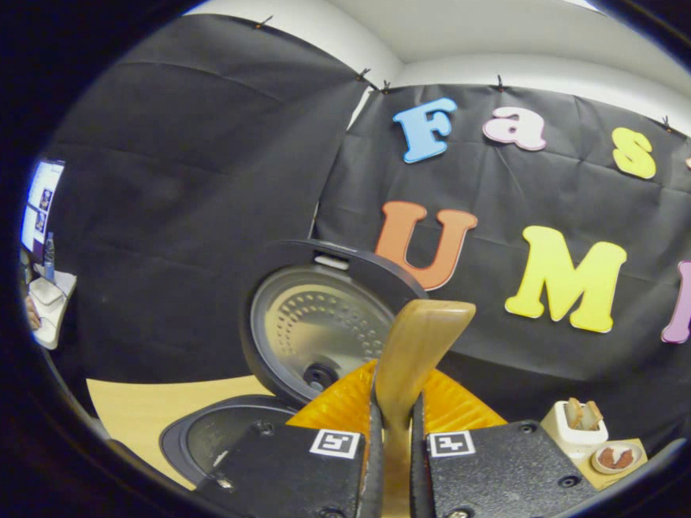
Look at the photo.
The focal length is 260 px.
Depth reading at the lid at [317, 330] (cm)? Tell me briefly.
24.0 centimeters.

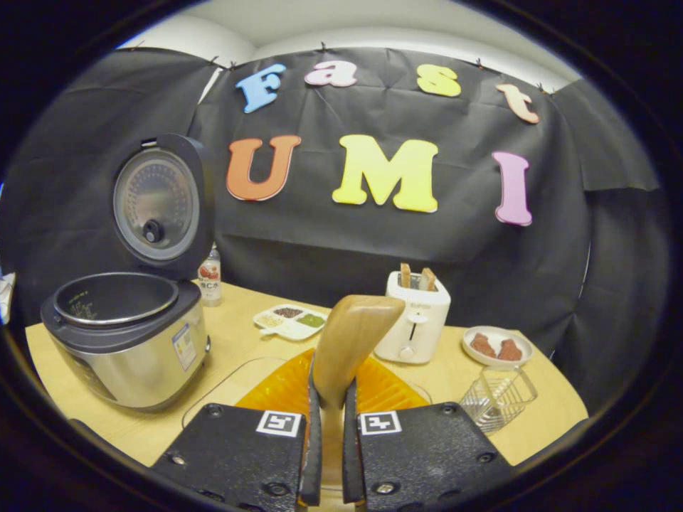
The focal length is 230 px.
Depth reading at the bottle at [209, 277] (cm)? Tell me briefly.
52.4 centimeters.

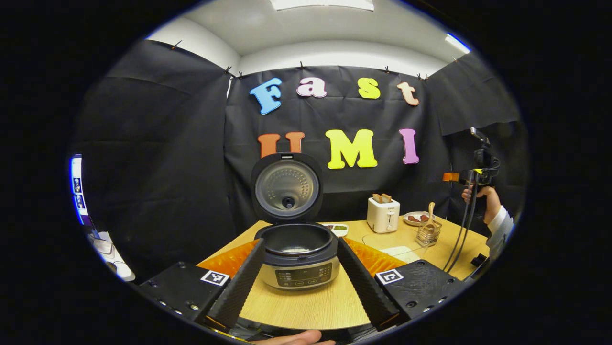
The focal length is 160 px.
Depth reading at the round silver-and-black rice cooker at [300, 256] (cm)? Tell me briefly.
29.6 centimeters.

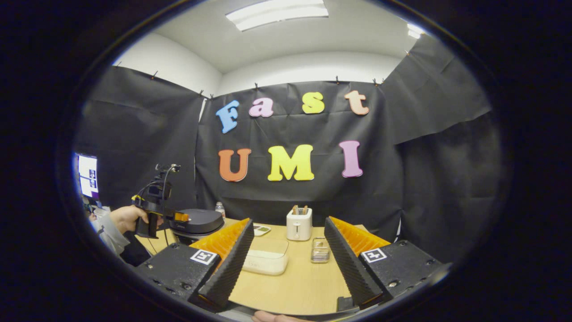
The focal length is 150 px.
Depth reading at the cooker at [199, 222] (cm)? Tell me briefly.
40.9 centimeters.

